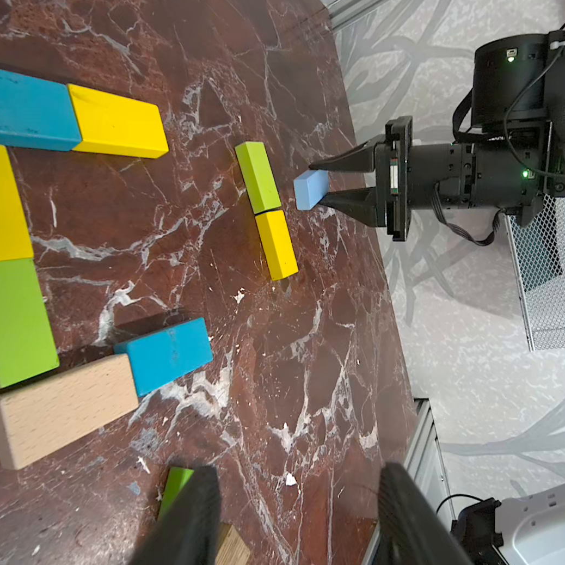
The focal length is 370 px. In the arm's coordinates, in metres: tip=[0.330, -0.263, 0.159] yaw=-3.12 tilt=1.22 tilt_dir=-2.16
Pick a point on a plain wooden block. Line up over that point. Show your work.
Plain wooden block: at (57, 409)
Where the gripper would land: (30, 468)
Error right in the image: about -0.002 m
Error up in the image: about 0.023 m
Image right, in the arm's axes = (cos(yaw), sin(yaw)) = (cos(-3.12), sin(-3.12)) = (-1.000, -0.022)
Image up, in the arm's axes = (-sin(yaw), cos(yaw)) = (0.022, -1.000)
Move = error right * image right + error up * image up = -0.002 * (-1.000, -0.022) + 0.023 * (0.022, -1.000) = (0.003, -0.023) m
Goal = tip + move = (0.330, -0.263) + (0.003, -0.023) = (0.333, -0.286) m
Distance to move = sqrt(0.003^2 + (-0.023)^2) = 0.023 m
Lined up before the move (within 0.02 m)? 0.023 >= 0.02, so no
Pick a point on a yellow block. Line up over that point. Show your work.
Yellow block: at (122, 128)
Where the gripper would land: (30, 468)
Error right in the image: about -0.004 m
Error up in the image: about 0.175 m
Image right, in the arm's axes = (cos(yaw), sin(yaw)) = (cos(-3.12), sin(-3.12)) = (-1.000, -0.022)
Image up, in the arm's axes = (-sin(yaw), cos(yaw)) = (0.022, -1.000)
Move = error right * image right + error up * image up = -0.004 * (-1.000, -0.022) + 0.175 * (0.022, -1.000) = (0.008, -0.175) m
Goal = tip + move = (0.330, -0.263) + (0.008, -0.175) = (0.338, -0.438) m
Distance to move = sqrt(0.008^2 + (-0.175)^2) = 0.175 m
Lined up before the move (within 0.02 m)? 0.175 >= 0.02, so no
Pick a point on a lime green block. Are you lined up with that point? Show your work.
Lime green block: at (177, 473)
Where the gripper would land: (30, 468)
Error right in the image: about 0.080 m
Error up in the image: about -0.005 m
Image right, in the arm's axes = (cos(yaw), sin(yaw)) = (cos(-3.12), sin(-3.12)) = (-1.000, -0.022)
Image up, in the arm's axes = (-sin(yaw), cos(yaw)) = (0.022, -1.000)
Move = error right * image right + error up * image up = 0.080 * (-1.000, -0.022) + (-0.005) * (0.022, -1.000) = (-0.080, 0.003) m
Goal = tip + move = (0.330, -0.263) + (-0.080, 0.003) = (0.250, -0.260) m
Distance to move = sqrt((-0.080)^2 + 0.003^2) = 0.080 m
Lined up (within 0.02 m)? 0.080 >= 0.02, so no
